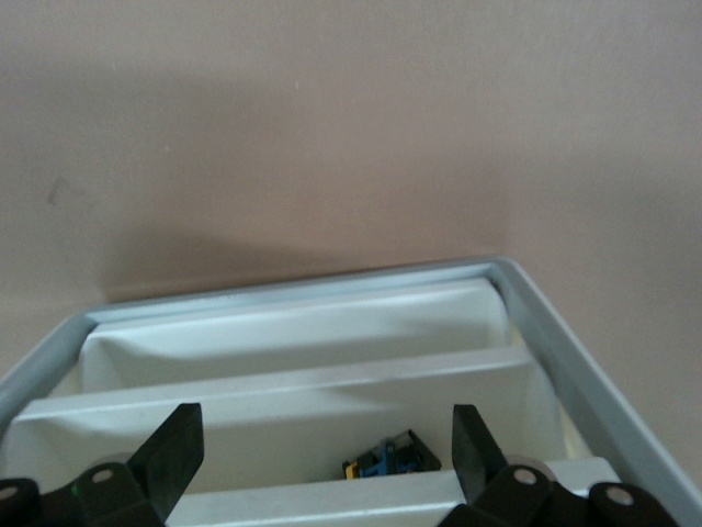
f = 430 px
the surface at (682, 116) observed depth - 223 millimetres
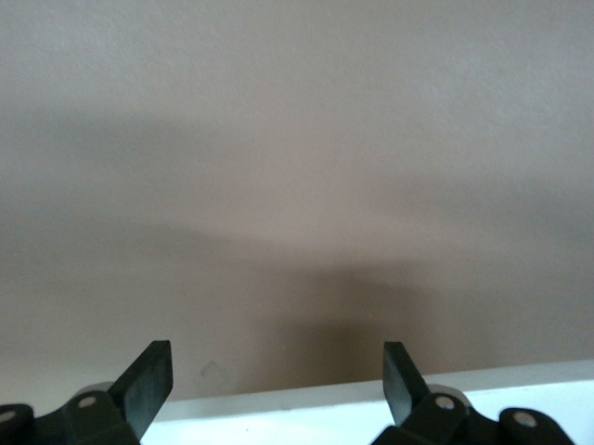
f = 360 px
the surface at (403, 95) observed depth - 247 millimetres
